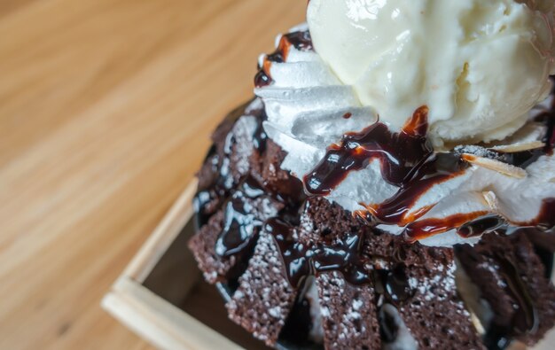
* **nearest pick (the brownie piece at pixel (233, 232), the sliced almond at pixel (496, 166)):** sliced almond
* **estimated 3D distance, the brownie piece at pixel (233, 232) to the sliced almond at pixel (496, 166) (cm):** 7.9
